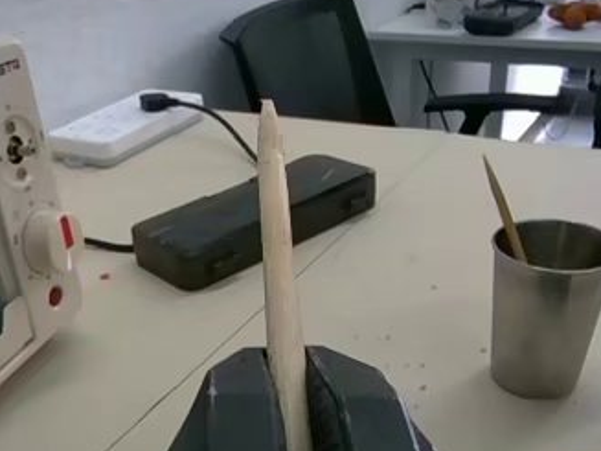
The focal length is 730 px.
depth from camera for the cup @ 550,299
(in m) That's 0.356 m.
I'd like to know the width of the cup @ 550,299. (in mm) Close to 51 mm.
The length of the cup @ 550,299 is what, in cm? around 9.5 cm
